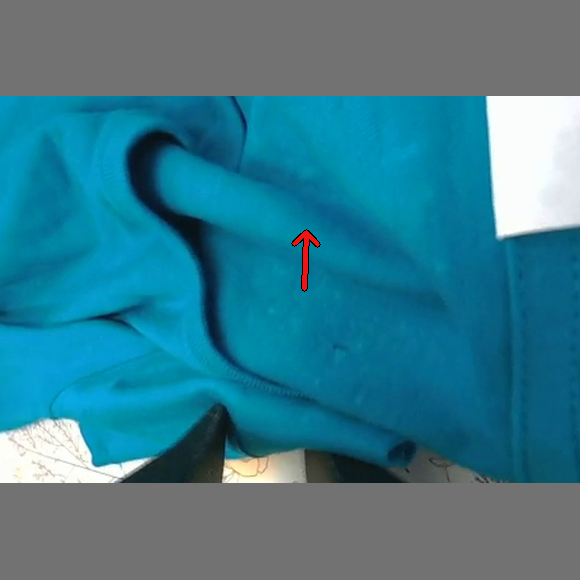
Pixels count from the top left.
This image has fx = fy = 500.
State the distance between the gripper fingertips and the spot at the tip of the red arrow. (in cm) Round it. 7 cm.
